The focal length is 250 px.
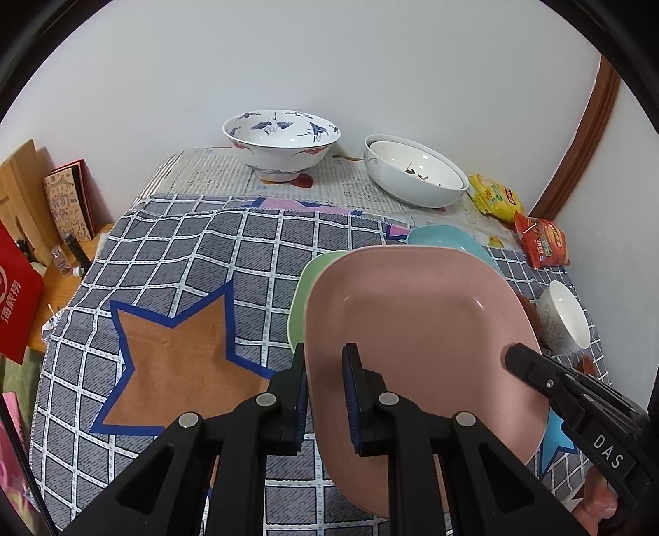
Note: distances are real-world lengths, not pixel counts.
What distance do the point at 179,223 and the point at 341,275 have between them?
237 mm

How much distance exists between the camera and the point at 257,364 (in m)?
0.193

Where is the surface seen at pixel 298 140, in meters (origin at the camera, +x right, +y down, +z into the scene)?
(-0.049, -0.262, 0.399)

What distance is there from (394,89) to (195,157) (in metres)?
0.393

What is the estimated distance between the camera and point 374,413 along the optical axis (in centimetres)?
7.4

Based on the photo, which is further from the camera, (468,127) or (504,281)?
(468,127)

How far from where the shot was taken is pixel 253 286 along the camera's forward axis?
24.0 centimetres

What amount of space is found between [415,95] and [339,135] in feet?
0.697

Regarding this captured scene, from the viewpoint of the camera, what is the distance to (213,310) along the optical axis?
0.206m

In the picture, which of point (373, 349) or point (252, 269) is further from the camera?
point (252, 269)

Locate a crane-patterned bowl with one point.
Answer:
[280,144]

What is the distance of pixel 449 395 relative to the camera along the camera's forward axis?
12.6 centimetres

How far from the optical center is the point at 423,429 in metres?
0.063

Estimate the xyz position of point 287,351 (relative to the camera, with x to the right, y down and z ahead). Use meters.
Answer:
(-0.032, 0.054, 0.204)

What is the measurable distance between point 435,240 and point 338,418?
0.289 meters

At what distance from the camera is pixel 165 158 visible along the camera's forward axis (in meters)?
0.408

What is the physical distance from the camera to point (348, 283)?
14.4 centimetres

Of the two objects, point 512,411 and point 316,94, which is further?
point 316,94
